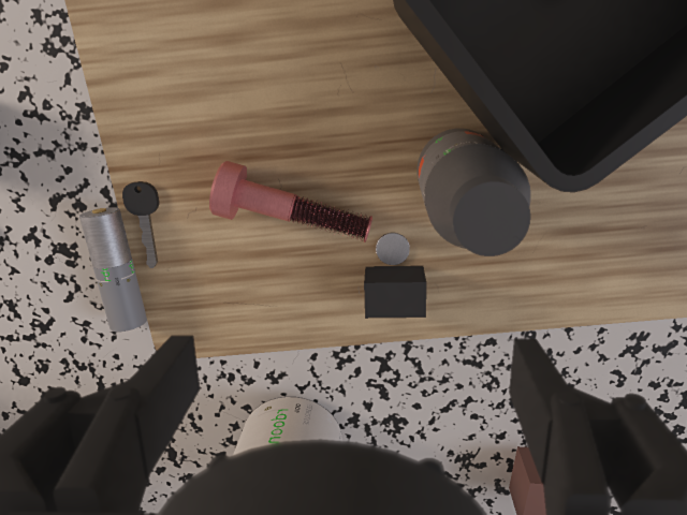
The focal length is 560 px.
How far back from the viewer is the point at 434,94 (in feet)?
0.98

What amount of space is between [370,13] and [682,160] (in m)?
0.19

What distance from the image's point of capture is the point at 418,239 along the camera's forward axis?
1.073 feet

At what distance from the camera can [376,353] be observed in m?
0.35

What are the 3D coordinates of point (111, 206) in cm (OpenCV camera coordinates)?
(-13.4, -2.9, 33.4)

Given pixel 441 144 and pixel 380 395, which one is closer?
pixel 441 144

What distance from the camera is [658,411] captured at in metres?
0.35

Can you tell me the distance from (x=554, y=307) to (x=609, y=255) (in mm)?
44

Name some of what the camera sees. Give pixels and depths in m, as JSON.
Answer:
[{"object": "bolt", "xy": [277, 204], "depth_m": 0.302}, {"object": "key", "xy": [144, 210], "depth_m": 0.329}, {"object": "block", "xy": [395, 292], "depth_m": 0.310}, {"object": "bottle", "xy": [473, 192], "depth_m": 0.209}, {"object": "battery", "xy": [114, 268], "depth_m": 0.325}, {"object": "coin", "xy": [392, 248], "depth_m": 0.328}]

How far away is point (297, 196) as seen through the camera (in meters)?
0.31

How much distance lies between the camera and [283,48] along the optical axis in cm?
29.8

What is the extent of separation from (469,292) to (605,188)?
0.10 metres

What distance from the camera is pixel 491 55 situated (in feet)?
0.94

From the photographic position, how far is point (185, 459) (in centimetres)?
39.1

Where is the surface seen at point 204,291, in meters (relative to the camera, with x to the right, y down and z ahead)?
(-0.084, 0.021, 0.348)

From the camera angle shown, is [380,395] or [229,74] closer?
[229,74]

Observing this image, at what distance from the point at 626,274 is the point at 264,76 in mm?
238
